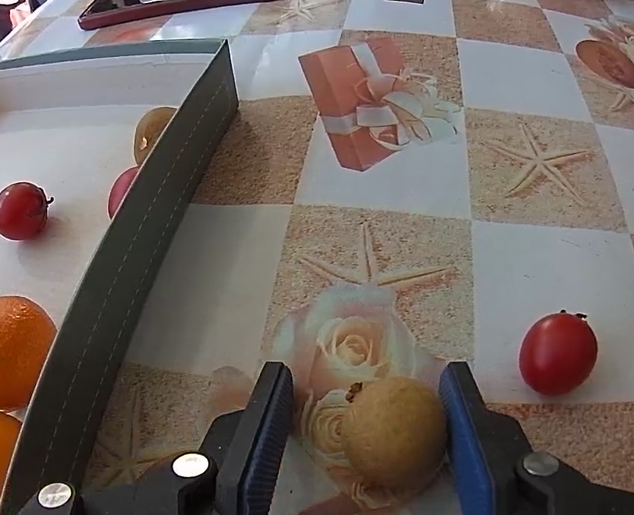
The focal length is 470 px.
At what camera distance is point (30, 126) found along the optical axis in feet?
0.71

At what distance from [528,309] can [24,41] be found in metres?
0.39

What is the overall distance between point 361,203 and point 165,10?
0.757 ft

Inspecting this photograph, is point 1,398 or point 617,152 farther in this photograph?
point 617,152

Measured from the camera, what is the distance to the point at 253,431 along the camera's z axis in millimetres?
90

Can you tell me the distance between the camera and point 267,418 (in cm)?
9.8

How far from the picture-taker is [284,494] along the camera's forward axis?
0.11 m

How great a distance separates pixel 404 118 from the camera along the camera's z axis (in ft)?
0.62

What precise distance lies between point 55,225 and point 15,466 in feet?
0.37

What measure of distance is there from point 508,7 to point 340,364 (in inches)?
10.18

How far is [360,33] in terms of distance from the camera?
0.778 feet

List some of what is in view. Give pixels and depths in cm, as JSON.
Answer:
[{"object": "small brown fruit", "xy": [393, 431], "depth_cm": 9.8}, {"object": "table", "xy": [528, 107], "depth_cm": 19.1}, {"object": "tomato", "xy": [559, 354], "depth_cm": 10.8}, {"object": "tray", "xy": [163, 213], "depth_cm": 15.5}]

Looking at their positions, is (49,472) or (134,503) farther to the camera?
(49,472)

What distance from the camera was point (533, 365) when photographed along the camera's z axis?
4.39 inches

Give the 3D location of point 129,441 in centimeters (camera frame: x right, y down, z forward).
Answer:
(-5.6, 5.4, 12.3)

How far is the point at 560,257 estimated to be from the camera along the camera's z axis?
0.472 feet

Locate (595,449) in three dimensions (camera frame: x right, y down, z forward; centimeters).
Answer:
(7.7, 5.5, 10.6)

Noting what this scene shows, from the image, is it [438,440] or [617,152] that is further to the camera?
[617,152]
